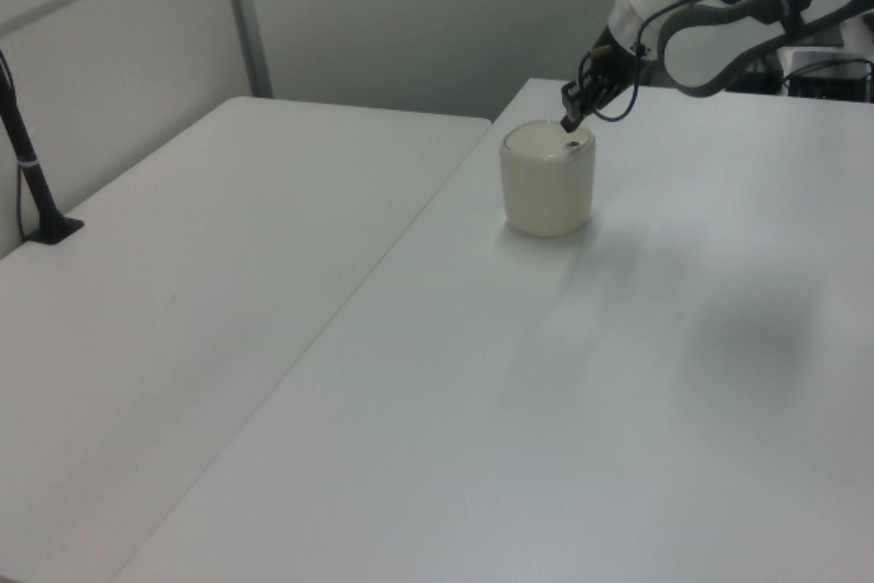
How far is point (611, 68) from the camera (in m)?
1.188
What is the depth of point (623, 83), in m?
1.205
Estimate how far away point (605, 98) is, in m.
1.266
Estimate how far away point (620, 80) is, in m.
1.199
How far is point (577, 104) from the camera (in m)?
1.239
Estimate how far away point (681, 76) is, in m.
1.032
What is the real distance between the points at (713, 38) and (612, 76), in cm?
21.5
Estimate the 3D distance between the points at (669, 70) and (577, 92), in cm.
20.3
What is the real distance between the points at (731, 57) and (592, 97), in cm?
27.6
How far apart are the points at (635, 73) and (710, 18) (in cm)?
20.3
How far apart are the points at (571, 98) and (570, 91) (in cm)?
1.0
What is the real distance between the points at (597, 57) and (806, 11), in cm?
31.3
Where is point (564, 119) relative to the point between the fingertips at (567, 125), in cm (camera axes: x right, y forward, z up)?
-0.6, -2.0, 0.4
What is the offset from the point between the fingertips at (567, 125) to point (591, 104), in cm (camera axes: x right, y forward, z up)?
2.6, -7.0, 1.3
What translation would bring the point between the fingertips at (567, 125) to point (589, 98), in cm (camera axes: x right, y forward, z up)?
2.3, -7.4, 2.1
